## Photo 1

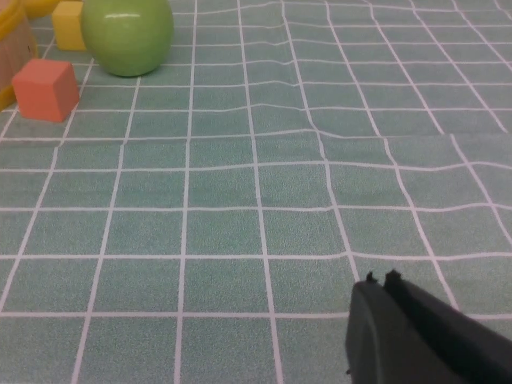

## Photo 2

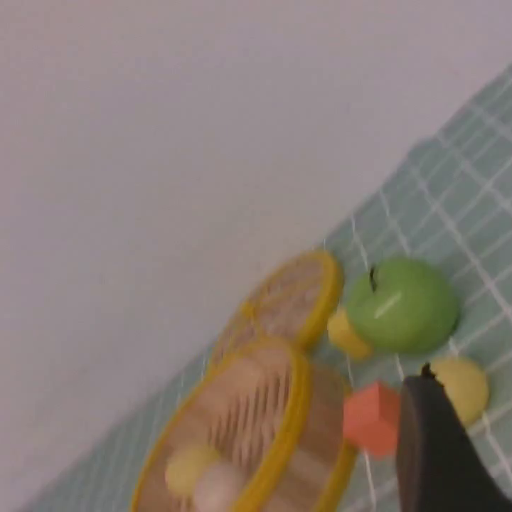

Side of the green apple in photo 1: left.
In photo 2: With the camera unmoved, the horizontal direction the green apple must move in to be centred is left.
